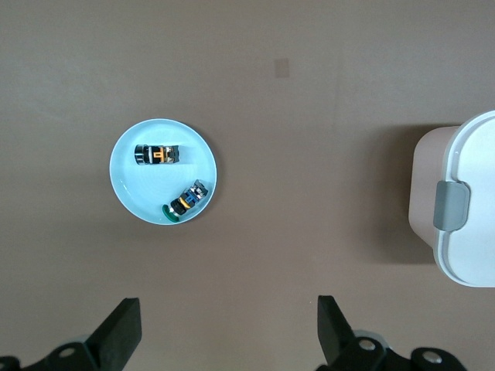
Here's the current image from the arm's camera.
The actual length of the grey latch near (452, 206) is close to 0.067 meters.
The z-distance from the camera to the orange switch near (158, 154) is 0.489 meters.
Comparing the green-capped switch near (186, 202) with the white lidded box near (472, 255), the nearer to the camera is the white lidded box.
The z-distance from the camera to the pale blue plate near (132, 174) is 0.531 meters.
